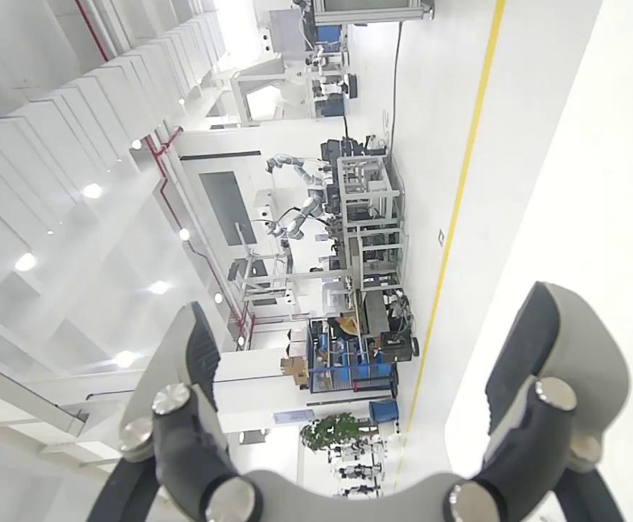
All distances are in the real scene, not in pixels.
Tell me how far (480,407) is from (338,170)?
4.339 m

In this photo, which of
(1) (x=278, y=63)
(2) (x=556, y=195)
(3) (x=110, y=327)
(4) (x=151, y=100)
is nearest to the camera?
(2) (x=556, y=195)

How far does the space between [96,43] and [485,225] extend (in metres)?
8.016

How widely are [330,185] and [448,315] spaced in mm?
2565

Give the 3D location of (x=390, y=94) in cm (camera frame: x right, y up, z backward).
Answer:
(104.9, 223.4, -437.0)

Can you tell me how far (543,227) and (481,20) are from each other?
6.754ft

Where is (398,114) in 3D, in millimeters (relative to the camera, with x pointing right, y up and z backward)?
(1057, 1814, -4009)

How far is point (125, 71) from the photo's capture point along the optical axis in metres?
6.192

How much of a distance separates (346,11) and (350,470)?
9.732 m

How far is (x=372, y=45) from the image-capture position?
553.5 centimetres

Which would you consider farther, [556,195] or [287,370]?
[287,370]

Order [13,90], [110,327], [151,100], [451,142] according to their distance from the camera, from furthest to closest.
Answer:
1. [110,327]
2. [151,100]
3. [13,90]
4. [451,142]

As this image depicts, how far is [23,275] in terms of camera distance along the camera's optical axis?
19.583ft

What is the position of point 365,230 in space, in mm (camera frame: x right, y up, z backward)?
(705, 393, -4364)

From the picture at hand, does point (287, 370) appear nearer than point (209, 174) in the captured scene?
Yes

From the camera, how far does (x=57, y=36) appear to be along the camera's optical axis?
6.119 m

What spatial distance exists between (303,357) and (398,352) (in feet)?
7.803

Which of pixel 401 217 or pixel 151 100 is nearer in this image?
pixel 401 217

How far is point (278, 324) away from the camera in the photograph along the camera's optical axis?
32.286 ft

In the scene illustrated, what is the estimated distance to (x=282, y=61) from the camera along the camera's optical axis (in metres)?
9.155

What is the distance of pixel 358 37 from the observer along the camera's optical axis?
7257mm

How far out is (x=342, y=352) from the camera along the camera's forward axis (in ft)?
19.486

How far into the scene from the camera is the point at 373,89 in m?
5.867
